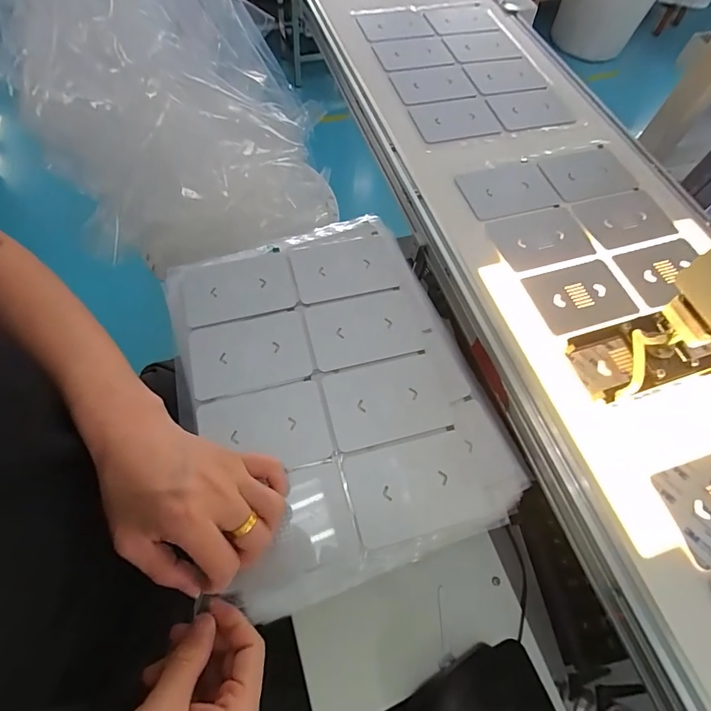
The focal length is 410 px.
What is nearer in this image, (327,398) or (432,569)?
(327,398)

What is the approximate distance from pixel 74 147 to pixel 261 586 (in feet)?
2.14

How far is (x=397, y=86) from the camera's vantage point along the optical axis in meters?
0.60

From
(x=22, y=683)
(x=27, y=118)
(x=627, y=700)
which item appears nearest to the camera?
(x=22, y=683)

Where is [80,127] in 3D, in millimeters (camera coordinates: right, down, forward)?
(-391, -323, 577)

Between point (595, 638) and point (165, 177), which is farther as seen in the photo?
point (165, 177)

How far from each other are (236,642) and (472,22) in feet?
3.03

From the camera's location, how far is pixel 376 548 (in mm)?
346

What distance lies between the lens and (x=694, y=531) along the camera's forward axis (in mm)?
340

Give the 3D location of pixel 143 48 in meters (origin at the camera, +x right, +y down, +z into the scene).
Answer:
(-0.305, -0.440, 0.584)

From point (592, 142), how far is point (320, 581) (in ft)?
2.09

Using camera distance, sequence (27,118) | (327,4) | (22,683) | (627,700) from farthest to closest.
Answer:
1. (327,4)
2. (27,118)
3. (627,700)
4. (22,683)

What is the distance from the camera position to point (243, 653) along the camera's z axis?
0.969 feet

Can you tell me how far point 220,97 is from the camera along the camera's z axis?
23.89 inches

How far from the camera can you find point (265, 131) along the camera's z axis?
62.7 cm

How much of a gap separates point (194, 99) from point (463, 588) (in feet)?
2.42

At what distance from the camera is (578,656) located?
1.400ft

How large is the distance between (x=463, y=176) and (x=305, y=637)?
558 millimetres

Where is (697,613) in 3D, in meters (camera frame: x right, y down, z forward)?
(0.258, 0.195, 0.314)

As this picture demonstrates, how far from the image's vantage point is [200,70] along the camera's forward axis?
0.60 metres

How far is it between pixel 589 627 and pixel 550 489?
0.593 ft

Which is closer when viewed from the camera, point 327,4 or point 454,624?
point 454,624

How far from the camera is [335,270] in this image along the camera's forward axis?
1.535 feet
